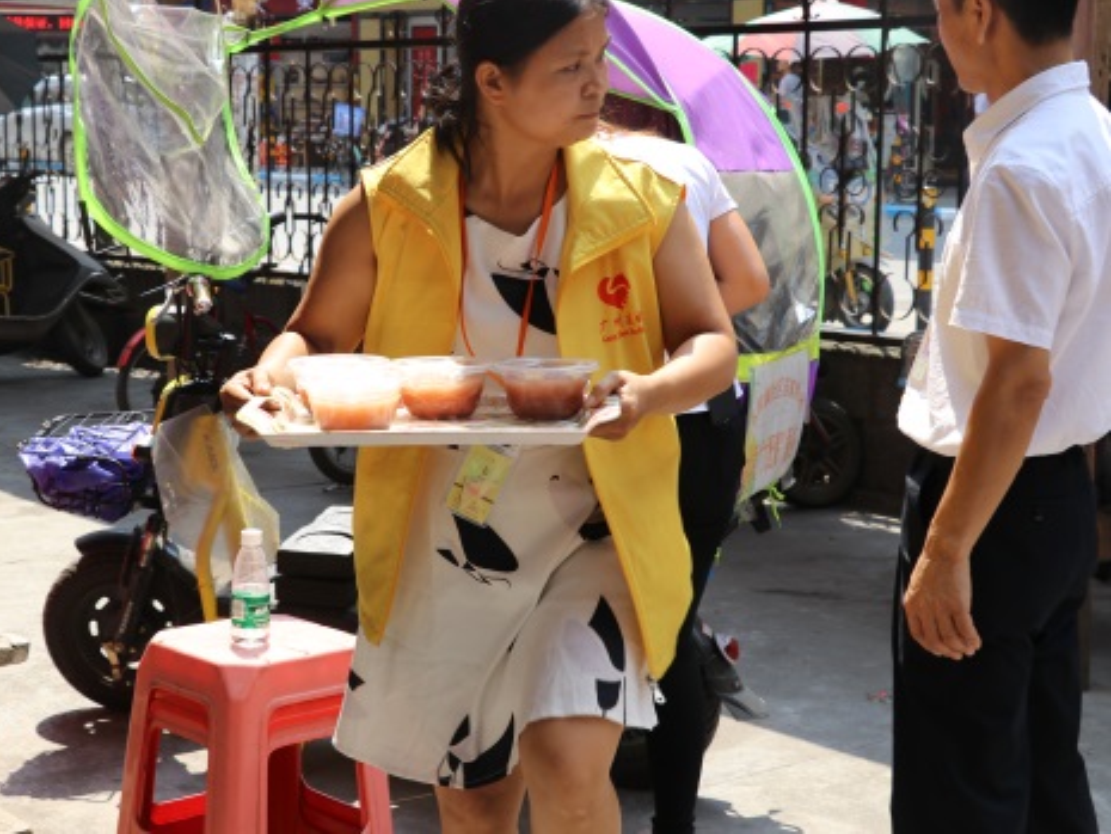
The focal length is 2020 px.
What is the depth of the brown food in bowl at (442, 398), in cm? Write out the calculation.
Endpoints: (402, 399), (481, 396)
Physical span: about 11.4 cm
Apparent span = sqrt((481 - 402)^2 + (399 - 396)^2) = 79 px
Distance = focal length * physical span / apparent span = 2020 * 11.4 / 79 = 291.5 cm
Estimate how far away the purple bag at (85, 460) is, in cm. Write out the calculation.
Endpoints: (18, 457), (149, 457)
Physical span: about 35.6 cm
Apparent span = 149 - 18 = 131 px
Distance = focal length * physical span / apparent span = 2020 * 35.6 / 131 = 548.9 cm
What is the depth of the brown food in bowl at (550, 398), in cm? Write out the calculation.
Endpoints: (506, 402), (584, 399)
Physical span: about 10.9 cm
Apparent span = sqrt((584 - 506)^2 + (402 - 399)^2) = 78 px
Distance = focal length * physical span / apparent span = 2020 * 10.9 / 78 = 282.3 cm
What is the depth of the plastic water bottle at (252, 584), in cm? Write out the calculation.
Endpoints: (252, 527), (252, 653)
Physical span: about 26.0 cm
Apparent span = 653 - 527 = 126 px
Distance = focal length * physical span / apparent span = 2020 * 26.0 / 126 = 416.8 cm
